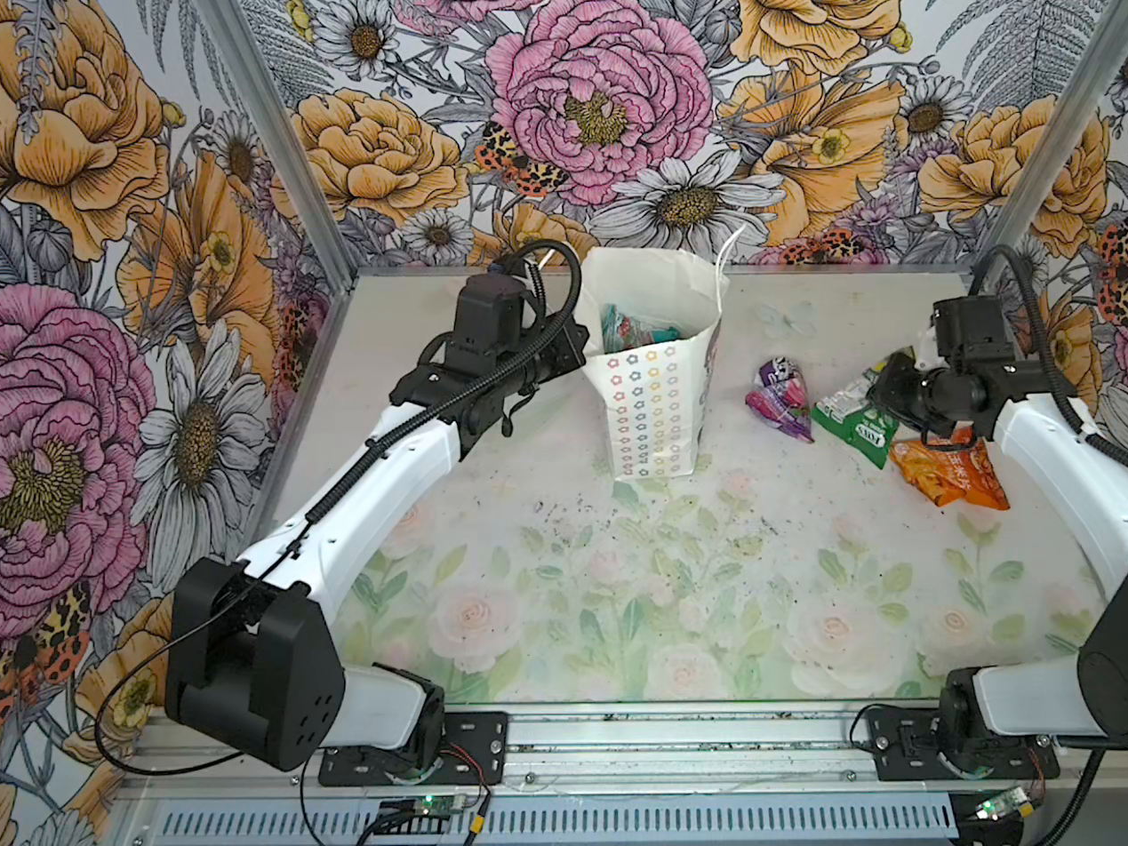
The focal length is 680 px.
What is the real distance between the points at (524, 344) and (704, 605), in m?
0.420
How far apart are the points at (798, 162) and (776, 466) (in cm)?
49.1
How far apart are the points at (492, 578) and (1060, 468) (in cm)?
66.9
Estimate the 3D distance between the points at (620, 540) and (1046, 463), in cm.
54.4
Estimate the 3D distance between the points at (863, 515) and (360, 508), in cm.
69.8
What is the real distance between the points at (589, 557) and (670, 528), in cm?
11.6
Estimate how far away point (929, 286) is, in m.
1.220
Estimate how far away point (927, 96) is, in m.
1.021
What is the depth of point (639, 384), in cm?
80.9
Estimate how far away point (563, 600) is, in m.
0.864
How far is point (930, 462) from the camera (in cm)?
95.0
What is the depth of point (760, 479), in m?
0.976
